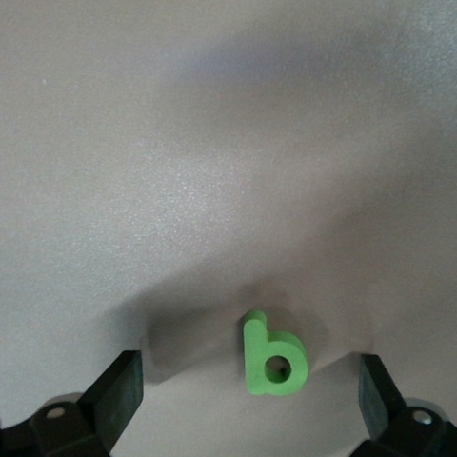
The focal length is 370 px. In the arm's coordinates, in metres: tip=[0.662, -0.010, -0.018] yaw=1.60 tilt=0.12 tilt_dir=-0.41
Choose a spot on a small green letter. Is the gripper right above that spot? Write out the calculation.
Small green letter: pixel (264, 345)
Where the gripper would land: (251, 372)
Offset right in the picture ≈ 0.009 m
Offset up in the picture ≈ 0.024 m
Picture right, in the arm's axes = (cos(yaw), sin(yaw)) = (cos(1.60), sin(1.60)) = (-0.029, 1.000)
Picture up, in the arm's axes = (-sin(yaw), cos(yaw)) = (-1.000, -0.029)
Move = offset right × picture right + offset up × picture up = 0.009 × (-0.029, 1.000) + 0.024 × (-1.000, -0.029) = (-0.024, 0.008) m
New position = tip + move = (0.662, -0.010) + (-0.024, 0.008) = (0.638, -0.002) m
Distance to move = √((-0.024)² + 0.008²) = 0.025 m
Lined up (within 0.02 m)? 0.025 ≥ 0.02, so no
